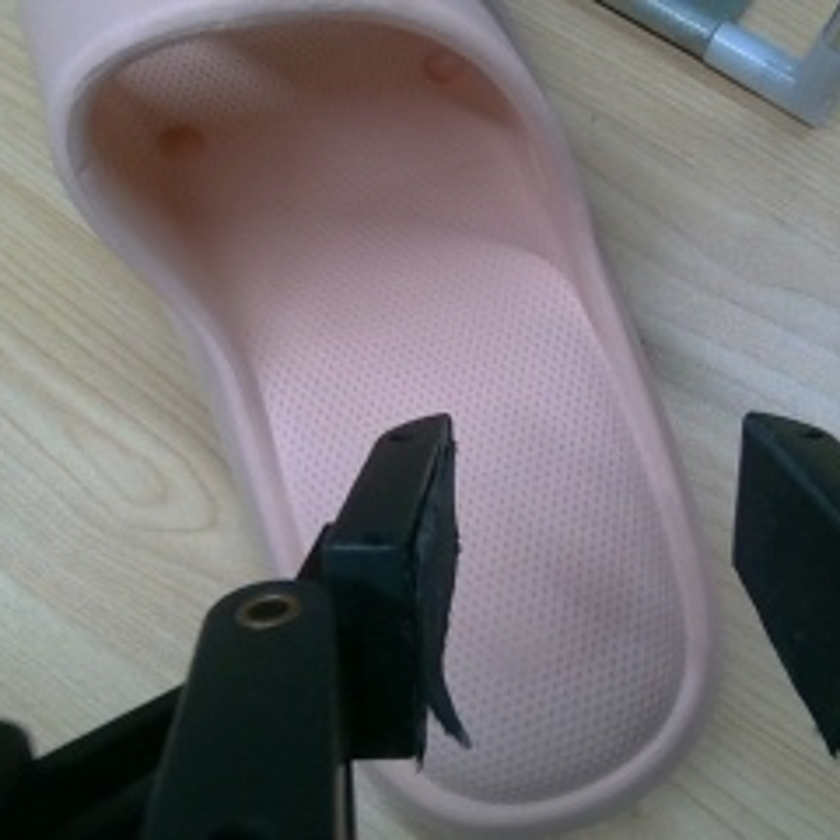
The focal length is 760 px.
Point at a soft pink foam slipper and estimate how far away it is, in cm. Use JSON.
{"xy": [309, 148], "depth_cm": 18.0}
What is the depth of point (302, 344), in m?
0.16
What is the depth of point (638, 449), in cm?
15.3
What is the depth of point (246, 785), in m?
0.05
